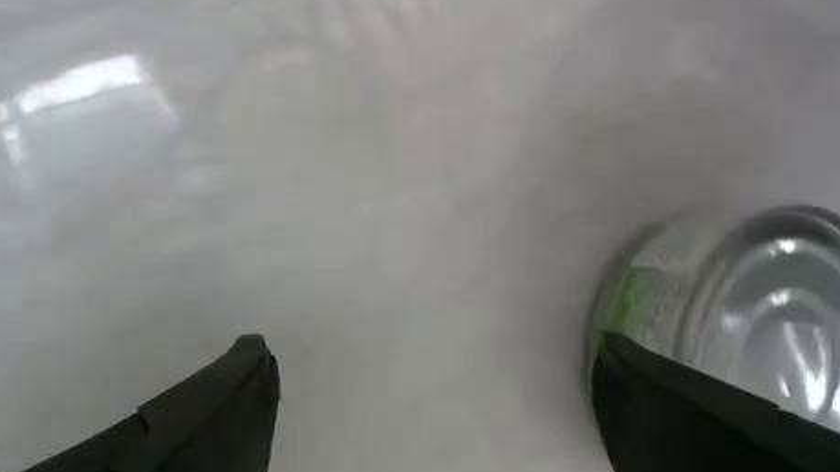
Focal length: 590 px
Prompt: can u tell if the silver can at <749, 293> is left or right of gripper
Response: right

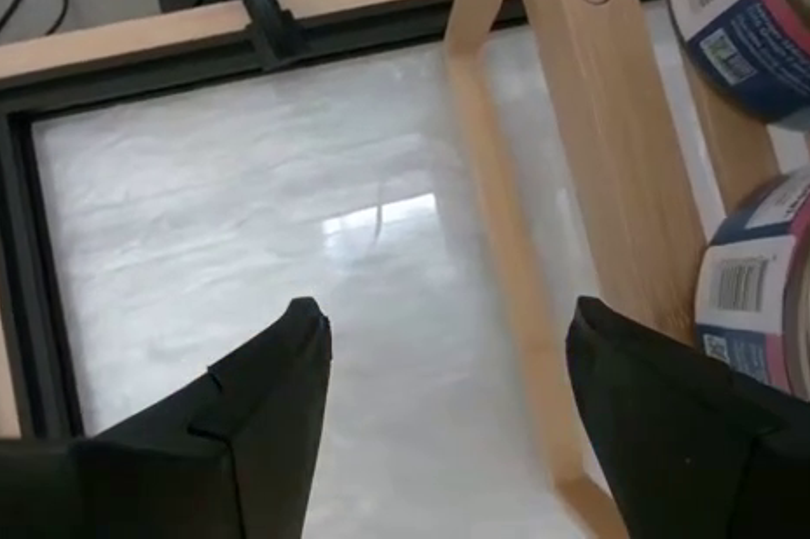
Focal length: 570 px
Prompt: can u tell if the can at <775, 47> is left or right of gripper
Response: right

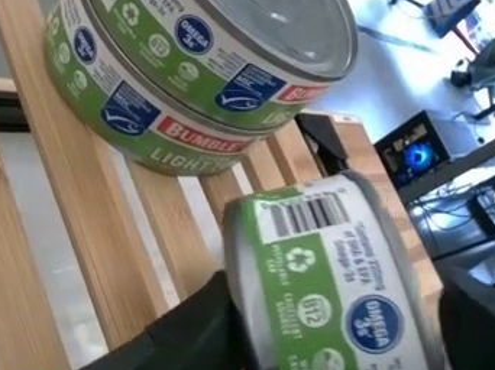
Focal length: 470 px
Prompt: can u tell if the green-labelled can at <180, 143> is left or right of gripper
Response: left

